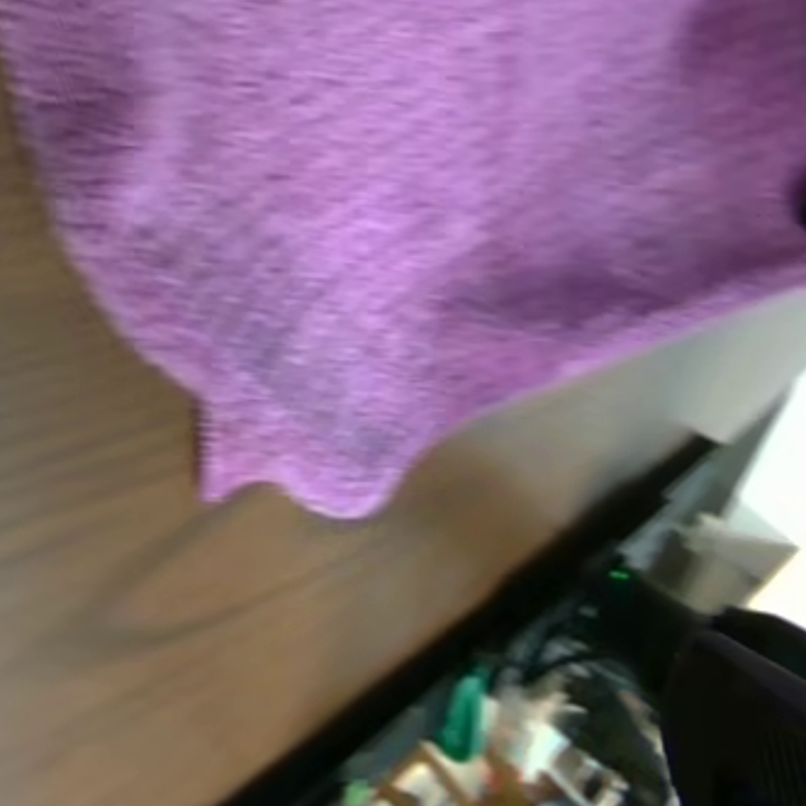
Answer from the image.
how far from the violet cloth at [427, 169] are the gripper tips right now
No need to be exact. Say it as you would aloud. Sixteen centimetres.
